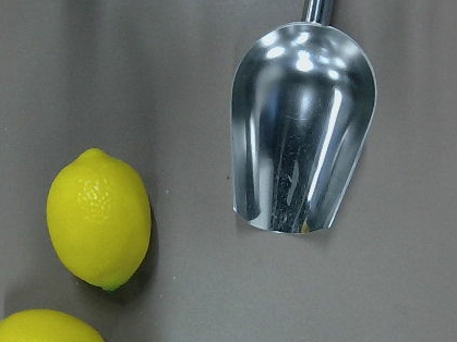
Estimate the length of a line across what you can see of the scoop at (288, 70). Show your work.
Real size ~ 9.0 cm
Opposite edges: (237, 70), (372, 70)
Apparent size = 372 - 237 = 135 px
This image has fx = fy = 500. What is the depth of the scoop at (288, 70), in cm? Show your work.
Distance from the camera = focal length * real size / apparent size = 500 * 9.0 / 135 = 33.3 cm
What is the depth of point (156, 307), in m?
0.376
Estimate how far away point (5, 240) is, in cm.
37.2
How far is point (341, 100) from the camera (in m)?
0.342
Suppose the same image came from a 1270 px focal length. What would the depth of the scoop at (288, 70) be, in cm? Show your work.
Distance from the camera = focal length * real size / apparent size = 1270 * 9.0 / 135 = 84.7 cm
